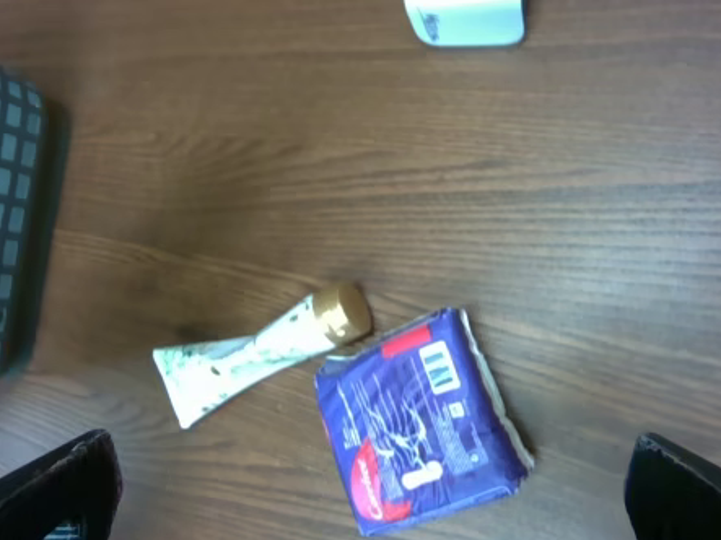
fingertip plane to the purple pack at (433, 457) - 19.7cm
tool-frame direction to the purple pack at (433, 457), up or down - Down
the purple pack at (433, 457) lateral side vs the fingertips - Right
